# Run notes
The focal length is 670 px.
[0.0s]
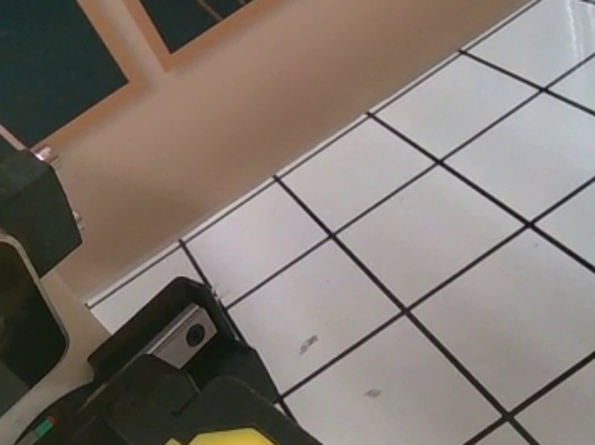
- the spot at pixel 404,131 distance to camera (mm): 570
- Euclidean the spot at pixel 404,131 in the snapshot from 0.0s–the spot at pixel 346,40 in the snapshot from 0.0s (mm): 132
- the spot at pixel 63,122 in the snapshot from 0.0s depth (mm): 565
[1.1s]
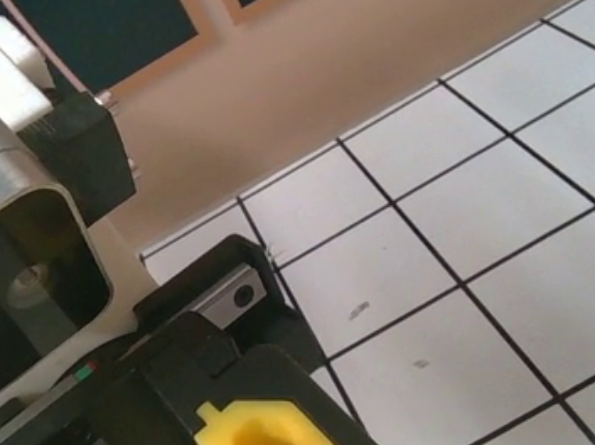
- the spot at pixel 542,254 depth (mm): 427
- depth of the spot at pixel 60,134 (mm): 111
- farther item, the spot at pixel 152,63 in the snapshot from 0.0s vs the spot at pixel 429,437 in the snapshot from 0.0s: spot at pixel 152,63 in the snapshot from 0.0s
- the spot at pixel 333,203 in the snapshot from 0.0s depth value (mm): 540
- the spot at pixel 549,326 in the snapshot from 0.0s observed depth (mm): 391
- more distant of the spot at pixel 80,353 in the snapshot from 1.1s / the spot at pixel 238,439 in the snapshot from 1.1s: spot at pixel 80,353 in the snapshot from 1.1s
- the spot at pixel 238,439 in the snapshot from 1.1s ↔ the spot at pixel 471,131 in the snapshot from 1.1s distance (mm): 447
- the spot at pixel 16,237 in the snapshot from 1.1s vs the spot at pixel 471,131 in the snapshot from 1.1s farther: spot at pixel 471,131 in the snapshot from 1.1s
